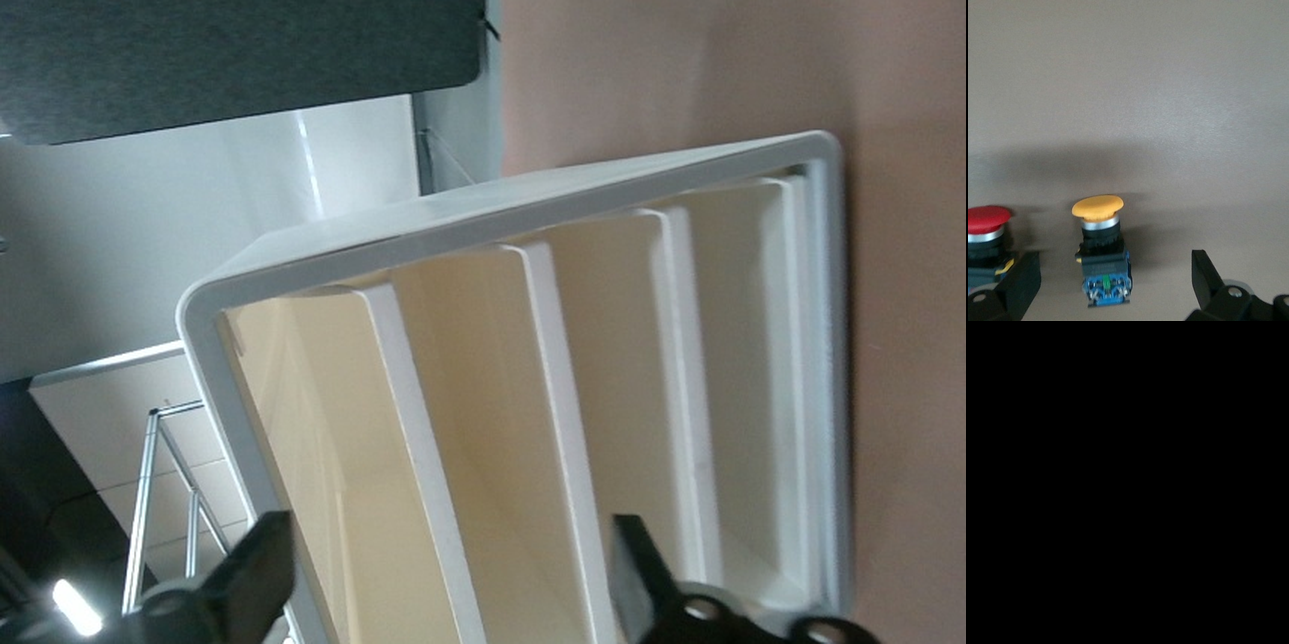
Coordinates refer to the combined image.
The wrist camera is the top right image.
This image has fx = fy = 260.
Identify the one nearer the gripper fingertips: the yellow button at (1102, 250) or the red twin at (979, 244).
=> It's the yellow button that's closer.
